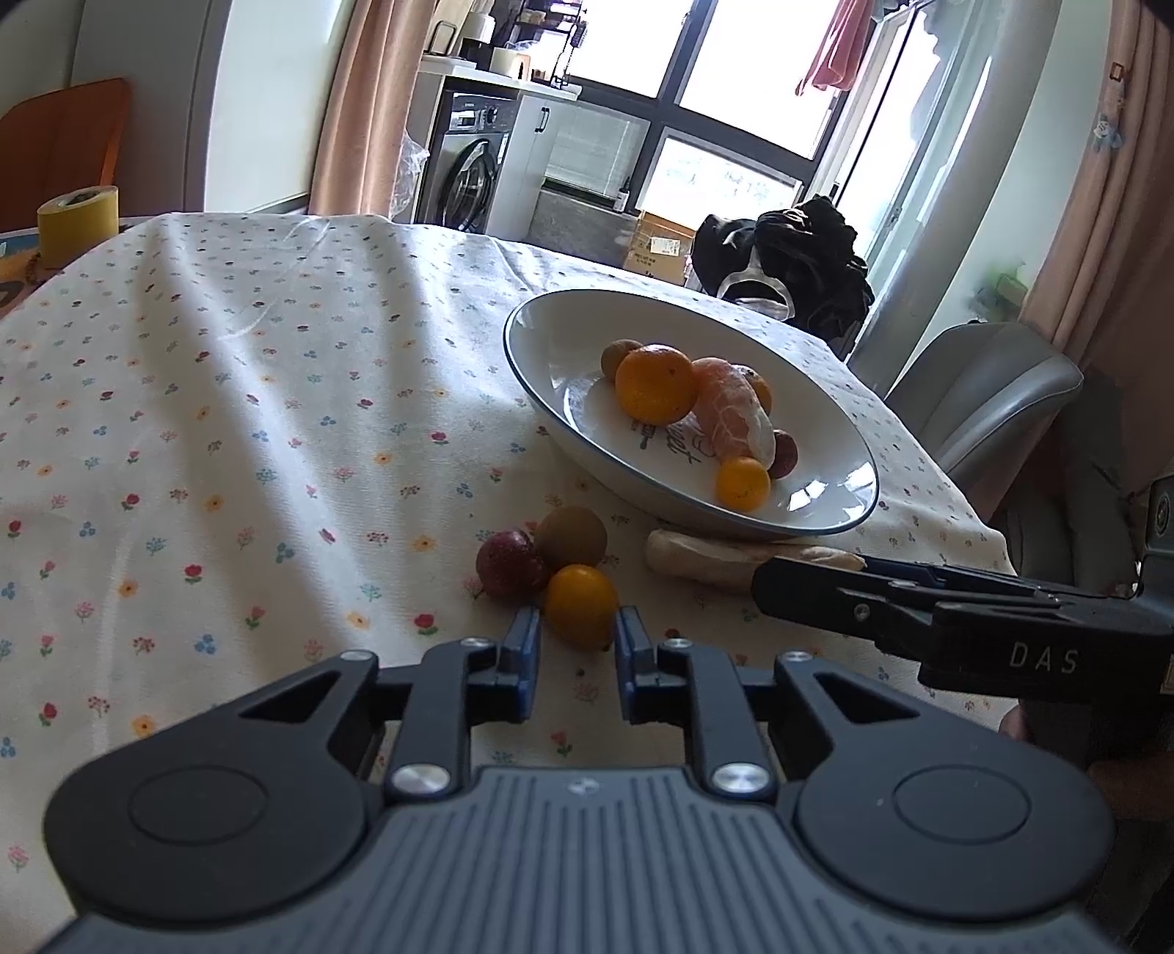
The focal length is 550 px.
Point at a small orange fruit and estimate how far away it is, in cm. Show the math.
Position in the image: (654, 379)
Endpoints: (643, 347), (668, 424)
Apparent size = √((668 - 643)² + (424 - 347)²) = 81 px
Physical size ≈ 4.1 cm
Depth = focal length · physical size / apparent size = 550 · 4.1 / 81 = 27.8 cm
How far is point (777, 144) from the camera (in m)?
2.20
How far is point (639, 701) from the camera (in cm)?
9.7
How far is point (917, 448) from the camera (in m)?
0.42
